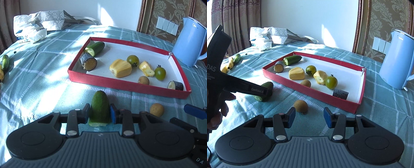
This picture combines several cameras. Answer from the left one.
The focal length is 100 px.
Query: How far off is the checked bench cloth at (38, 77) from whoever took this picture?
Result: 21.4 cm
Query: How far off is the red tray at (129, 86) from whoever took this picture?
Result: 19.0 cm
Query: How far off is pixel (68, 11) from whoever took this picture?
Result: 62.6 cm
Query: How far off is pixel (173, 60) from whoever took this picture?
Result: 27.0 cm
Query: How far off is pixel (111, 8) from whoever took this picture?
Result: 56.2 cm
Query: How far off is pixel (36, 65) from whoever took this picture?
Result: 24.7 cm
